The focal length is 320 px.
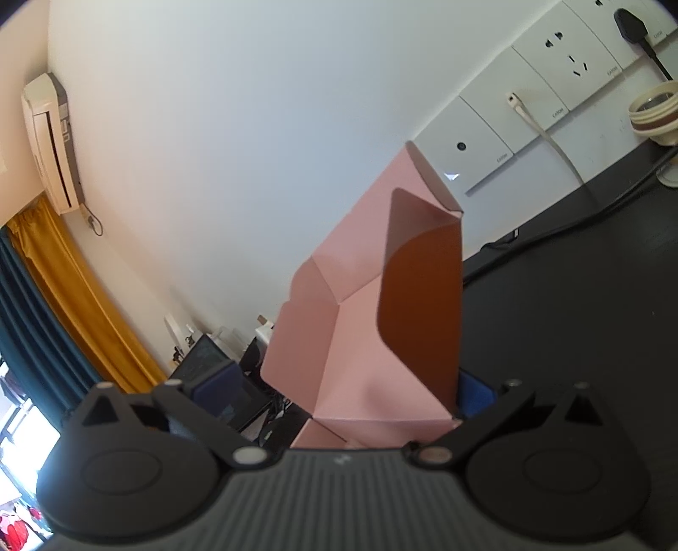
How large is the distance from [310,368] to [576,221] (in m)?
0.251

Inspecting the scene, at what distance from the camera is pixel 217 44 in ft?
1.161

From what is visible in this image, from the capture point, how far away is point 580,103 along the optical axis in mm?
195

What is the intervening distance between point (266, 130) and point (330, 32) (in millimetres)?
194

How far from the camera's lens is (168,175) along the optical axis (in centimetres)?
66.2

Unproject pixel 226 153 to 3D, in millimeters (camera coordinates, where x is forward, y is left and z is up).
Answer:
(513, 210, 251)

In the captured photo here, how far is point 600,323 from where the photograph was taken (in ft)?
0.456

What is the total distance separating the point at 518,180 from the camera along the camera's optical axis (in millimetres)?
294

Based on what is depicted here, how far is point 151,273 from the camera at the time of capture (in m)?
1.208

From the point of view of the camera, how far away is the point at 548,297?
0.652 ft

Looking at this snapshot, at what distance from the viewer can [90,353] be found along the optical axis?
1179 millimetres

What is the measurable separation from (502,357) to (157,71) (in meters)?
0.744

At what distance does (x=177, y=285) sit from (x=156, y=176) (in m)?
0.512

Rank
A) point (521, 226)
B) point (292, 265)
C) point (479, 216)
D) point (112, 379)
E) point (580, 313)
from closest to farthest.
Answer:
point (580, 313) < point (521, 226) < point (479, 216) < point (292, 265) < point (112, 379)

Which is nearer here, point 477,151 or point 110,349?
point 477,151

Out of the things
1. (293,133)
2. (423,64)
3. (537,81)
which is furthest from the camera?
(293,133)

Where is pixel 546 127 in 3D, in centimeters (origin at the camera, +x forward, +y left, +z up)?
(23.5, -20.6, 16.3)

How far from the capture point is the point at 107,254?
1.362m

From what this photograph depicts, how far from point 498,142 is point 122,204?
1207 millimetres

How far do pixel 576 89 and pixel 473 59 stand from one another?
0.109 m

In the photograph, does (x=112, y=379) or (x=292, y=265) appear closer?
(x=292, y=265)

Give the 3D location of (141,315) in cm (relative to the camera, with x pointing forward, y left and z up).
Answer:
(138.6, 103.4, -13.7)

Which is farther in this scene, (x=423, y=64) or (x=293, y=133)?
(x=293, y=133)
